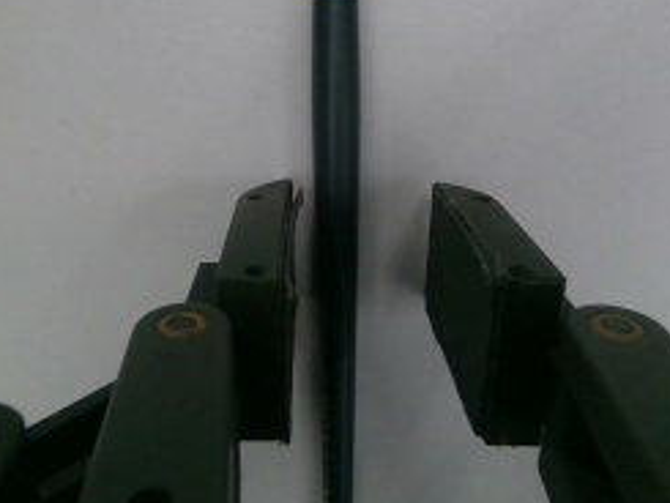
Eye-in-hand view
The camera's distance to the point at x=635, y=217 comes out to 111 millimetres.
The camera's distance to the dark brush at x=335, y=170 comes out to 103 millimetres.
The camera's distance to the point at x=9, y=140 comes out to 104 millimetres.
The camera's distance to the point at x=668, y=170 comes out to 110 millimetres.
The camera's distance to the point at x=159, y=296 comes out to 111 millimetres.
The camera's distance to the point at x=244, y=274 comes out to 71 millimetres.
